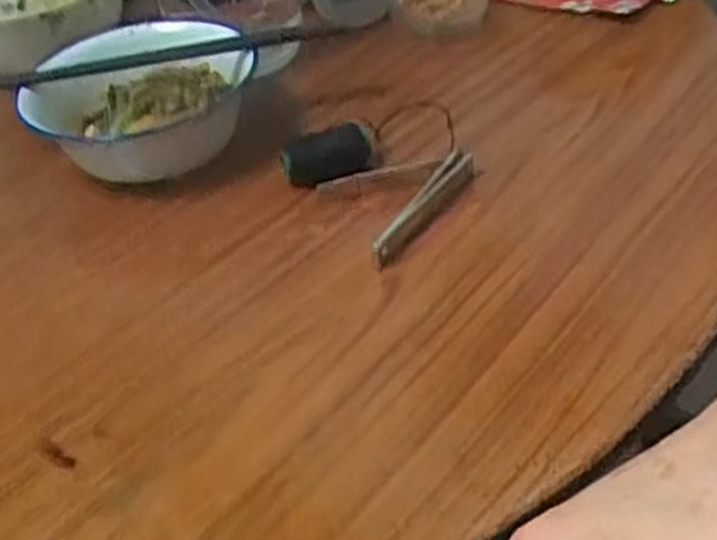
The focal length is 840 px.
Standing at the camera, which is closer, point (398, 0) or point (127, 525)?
point (127, 525)

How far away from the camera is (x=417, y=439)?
1.201ft

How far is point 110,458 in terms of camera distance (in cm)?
37.2

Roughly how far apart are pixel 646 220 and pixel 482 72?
0.208 m

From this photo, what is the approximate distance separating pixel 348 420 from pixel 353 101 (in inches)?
12.13

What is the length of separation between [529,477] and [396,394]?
7.3 centimetres

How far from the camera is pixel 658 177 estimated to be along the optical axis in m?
0.486

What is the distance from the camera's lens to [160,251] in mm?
491

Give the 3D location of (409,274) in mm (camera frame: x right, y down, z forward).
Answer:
(27, 2, 452)

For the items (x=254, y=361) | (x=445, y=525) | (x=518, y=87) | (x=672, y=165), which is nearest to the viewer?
(x=445, y=525)

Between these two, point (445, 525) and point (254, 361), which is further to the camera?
point (254, 361)

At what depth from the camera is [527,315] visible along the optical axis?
417 mm

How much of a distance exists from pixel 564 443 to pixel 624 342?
0.220 ft

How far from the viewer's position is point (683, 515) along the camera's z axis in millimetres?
252

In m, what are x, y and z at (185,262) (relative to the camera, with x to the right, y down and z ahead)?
(-0.099, -0.004, 0.480)

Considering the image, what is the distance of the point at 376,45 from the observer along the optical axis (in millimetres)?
621

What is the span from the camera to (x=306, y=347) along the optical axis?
1.366 ft

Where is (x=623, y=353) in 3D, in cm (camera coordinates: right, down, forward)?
(12.1, 3.8, 38.9)

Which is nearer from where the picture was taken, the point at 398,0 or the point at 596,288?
the point at 596,288

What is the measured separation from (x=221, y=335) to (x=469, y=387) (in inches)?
5.11

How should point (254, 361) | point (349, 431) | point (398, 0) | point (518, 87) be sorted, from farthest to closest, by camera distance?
point (398, 0)
point (518, 87)
point (254, 361)
point (349, 431)

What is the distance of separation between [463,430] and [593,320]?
0.090 meters

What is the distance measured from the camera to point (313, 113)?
0.626 meters
